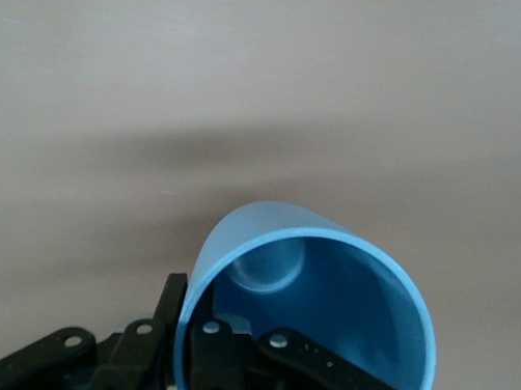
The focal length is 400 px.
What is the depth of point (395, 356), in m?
0.139
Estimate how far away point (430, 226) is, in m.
0.289
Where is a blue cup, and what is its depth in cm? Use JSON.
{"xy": [283, 268], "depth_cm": 22.6}
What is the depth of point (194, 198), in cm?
27.5
